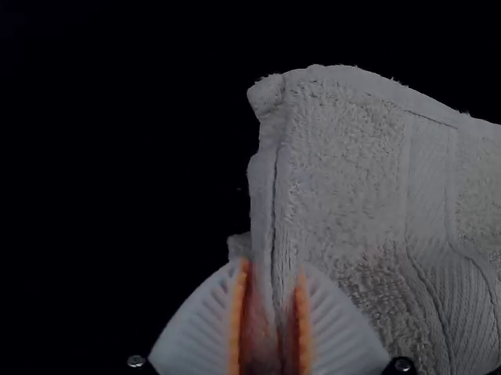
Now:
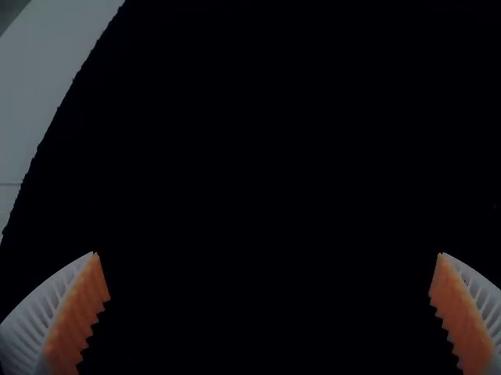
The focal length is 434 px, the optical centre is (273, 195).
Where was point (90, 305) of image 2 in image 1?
on the gripper
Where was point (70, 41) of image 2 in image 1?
out of view
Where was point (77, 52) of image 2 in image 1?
out of view
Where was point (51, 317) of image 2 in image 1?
on the gripper
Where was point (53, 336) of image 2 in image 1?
on the gripper
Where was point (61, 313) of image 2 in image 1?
on the gripper
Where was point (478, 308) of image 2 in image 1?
on the gripper
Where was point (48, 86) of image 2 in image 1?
out of view
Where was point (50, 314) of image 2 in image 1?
on the gripper
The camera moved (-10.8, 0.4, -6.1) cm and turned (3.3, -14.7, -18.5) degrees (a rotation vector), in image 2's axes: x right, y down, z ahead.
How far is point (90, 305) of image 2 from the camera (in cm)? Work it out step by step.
Match in image 1: it moves with the camera, so can't triangulate
Depth ≈ 11.2 cm
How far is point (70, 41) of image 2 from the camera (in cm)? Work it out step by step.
Match in image 1: out of view, so can't triangulate
Depth ≈ 39.4 cm
